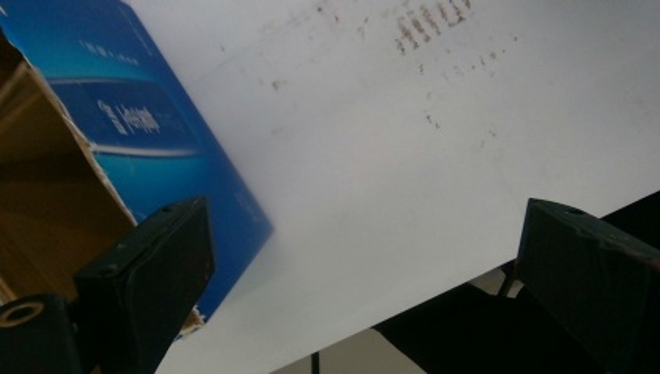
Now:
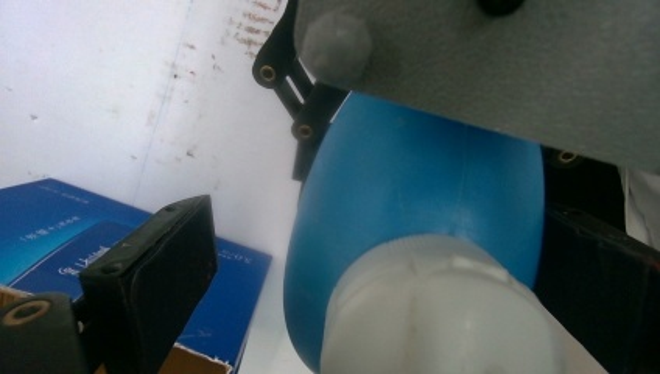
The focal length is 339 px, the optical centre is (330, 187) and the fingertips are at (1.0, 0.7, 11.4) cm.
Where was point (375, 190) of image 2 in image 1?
out of view
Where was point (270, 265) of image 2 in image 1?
[269, 237]
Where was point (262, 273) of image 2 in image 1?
[262, 239]
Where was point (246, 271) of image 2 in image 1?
[250, 230]
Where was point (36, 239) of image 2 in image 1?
[93, 54]
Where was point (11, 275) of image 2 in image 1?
[56, 72]
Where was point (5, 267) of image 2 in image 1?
[50, 57]
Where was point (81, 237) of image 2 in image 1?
[132, 85]
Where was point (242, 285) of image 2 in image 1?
[244, 238]
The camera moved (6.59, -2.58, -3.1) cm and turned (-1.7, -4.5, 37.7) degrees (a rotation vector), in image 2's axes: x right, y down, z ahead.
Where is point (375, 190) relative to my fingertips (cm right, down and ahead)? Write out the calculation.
In image 1: out of view, so can't triangulate
Estimated depth ≈ 6.5 cm
Right of the camera = (x - centre x) · depth / focal length = (375 - 330) · 6.5 / 339 = 0.9 cm
Down from the camera = (y - centre y) · depth / focal length = (190 - 187) · 6.5 / 339 = 0.1 cm
Offset = (right, down, depth) - fingertips = (0.9, 0.1, 6.5) - (1.0, 0.7, 11.4) = (-0.1, -0.6, -4.9) cm
Between the fingers? no
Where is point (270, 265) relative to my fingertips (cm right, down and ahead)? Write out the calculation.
In image 1: (269, 237)
Lens distortion: small
With the camera's turn undone = (269, 237) rotated by (1.7, 4.5, -37.7) degrees = (334, 245)
Parallax in x = 334 - 270 = 64 px
Pixels from centre = 334 - 330 = 4 px
Depth = (focal length · move right - pixels from centre · move ahead) / parallax = (339 · 6.59 - 4 · (-3.1)) / 64 = (2234.01 - (-12.4)) / 64 = 2246.41 / 64 = 35.1 cm
Right of the camera = (x - centre x) · depth / focal length = (270 - 330) · 35.1 / 339 = -6.2 cm
Down from the camera = (y - centre y) · depth / focal length = (265 - 187) · 35.1 / 339 = 8.1 cm
Offset = (right, down, depth) - fingertips = (-6.2, 8.1, 35.1) - (1.0, 0.7, 11.4) = (-7.2, 7.4, 23.7) cm
Between the fingers? no
